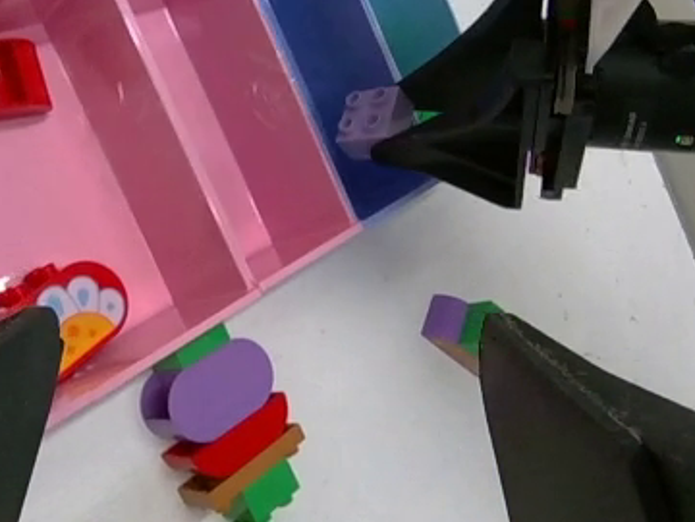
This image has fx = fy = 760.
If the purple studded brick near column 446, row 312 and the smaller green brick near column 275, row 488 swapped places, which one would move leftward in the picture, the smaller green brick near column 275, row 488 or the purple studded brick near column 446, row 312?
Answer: the purple studded brick
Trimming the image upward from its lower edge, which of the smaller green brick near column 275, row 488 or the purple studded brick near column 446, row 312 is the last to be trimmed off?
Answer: the purple studded brick
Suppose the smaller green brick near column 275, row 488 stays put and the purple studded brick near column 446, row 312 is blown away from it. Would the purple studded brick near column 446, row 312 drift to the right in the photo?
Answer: yes
